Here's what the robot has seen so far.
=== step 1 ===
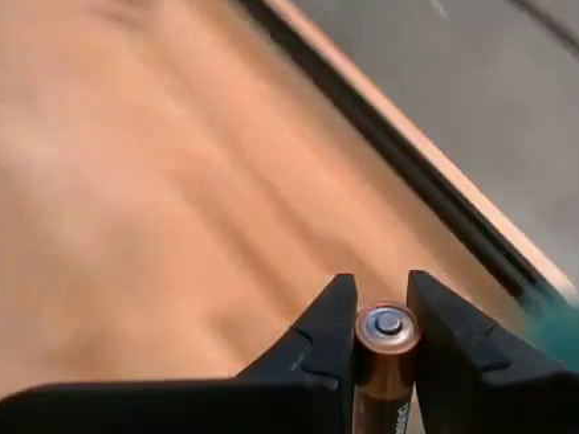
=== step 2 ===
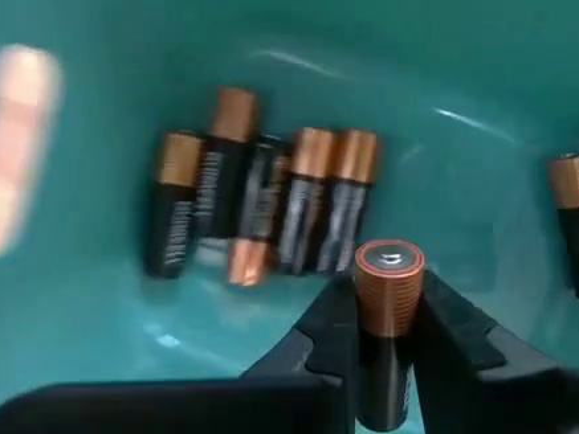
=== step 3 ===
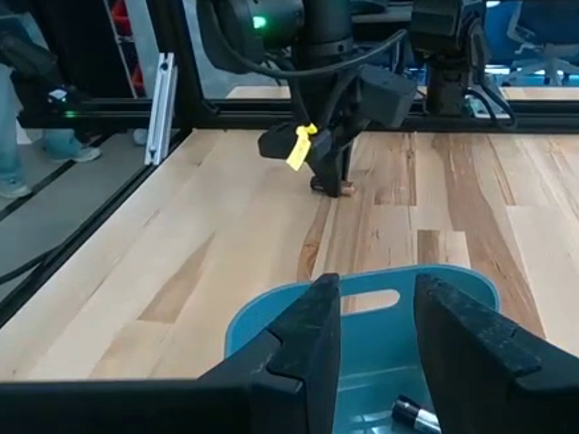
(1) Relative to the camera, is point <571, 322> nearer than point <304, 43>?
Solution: Yep.
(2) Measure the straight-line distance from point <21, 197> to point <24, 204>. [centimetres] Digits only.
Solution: 9.3
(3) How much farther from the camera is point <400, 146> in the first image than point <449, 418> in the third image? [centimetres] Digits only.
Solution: 26.1
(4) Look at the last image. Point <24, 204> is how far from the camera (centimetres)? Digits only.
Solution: 222.9
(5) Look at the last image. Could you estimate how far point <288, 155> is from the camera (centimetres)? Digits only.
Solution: 36.0
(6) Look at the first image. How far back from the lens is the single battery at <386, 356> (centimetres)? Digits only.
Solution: 7.9
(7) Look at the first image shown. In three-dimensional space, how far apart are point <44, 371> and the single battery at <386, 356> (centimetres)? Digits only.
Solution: 29.3
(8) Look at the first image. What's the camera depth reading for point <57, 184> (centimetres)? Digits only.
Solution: 35.2
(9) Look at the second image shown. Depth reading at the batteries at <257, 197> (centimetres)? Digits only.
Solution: 14.4
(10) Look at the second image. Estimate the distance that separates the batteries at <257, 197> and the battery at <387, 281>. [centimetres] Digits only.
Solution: 7.2
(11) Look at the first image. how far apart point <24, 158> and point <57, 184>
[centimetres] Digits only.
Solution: 3.8
